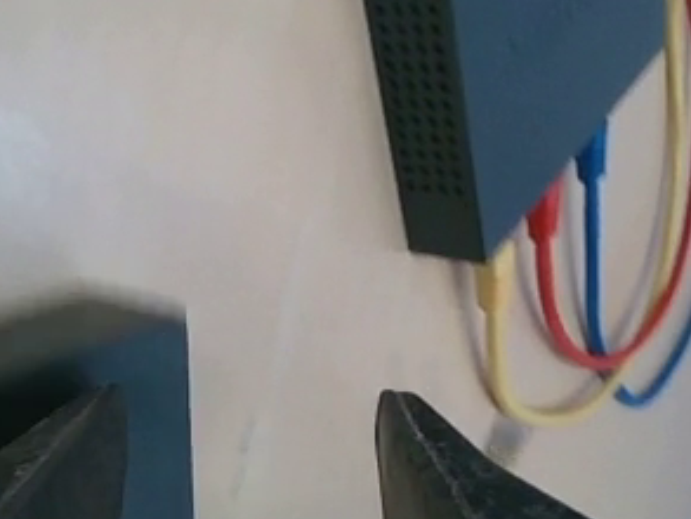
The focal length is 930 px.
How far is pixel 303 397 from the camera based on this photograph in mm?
240

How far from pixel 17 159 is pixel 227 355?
0.073 metres

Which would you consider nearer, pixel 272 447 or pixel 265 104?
pixel 265 104

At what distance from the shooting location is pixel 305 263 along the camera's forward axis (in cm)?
23.2

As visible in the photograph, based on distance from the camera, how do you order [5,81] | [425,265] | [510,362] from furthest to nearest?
[510,362], [425,265], [5,81]

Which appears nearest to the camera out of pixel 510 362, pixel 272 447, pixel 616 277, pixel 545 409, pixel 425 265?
pixel 272 447

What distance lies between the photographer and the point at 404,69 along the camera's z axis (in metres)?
0.241

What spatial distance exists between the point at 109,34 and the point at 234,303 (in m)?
0.068

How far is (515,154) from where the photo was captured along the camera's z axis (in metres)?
0.265

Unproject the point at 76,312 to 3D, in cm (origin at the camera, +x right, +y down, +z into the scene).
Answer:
(-4.9, 1.0, 16.6)

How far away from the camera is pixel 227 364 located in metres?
0.212

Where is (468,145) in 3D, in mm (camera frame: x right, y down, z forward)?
(31, -29, 242)

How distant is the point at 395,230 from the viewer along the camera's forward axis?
0.266m

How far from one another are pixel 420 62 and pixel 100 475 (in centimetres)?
14.4

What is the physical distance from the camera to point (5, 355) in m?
0.144

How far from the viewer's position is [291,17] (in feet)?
0.702

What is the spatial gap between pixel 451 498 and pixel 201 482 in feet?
0.413

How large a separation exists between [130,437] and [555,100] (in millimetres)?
177

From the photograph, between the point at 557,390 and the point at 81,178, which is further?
the point at 557,390

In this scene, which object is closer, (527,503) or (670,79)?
(527,503)

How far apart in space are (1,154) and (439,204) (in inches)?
5.28

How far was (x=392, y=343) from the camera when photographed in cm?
27.4

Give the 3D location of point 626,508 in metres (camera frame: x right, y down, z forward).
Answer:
(0.159, 0.141, 0.527)
